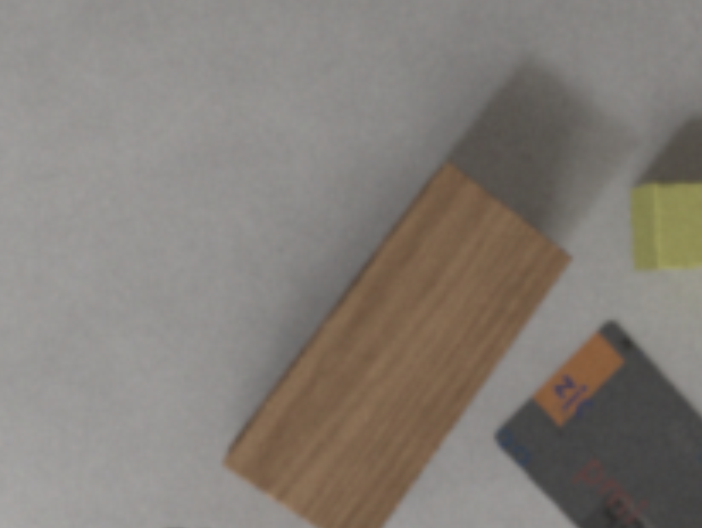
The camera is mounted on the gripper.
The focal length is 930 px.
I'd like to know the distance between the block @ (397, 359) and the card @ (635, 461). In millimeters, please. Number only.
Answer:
94
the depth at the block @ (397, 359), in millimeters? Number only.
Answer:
248
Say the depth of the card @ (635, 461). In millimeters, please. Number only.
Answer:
284
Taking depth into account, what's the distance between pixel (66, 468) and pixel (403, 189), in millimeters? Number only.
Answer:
124
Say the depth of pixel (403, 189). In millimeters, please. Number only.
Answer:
284
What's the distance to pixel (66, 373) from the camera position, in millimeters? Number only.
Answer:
276
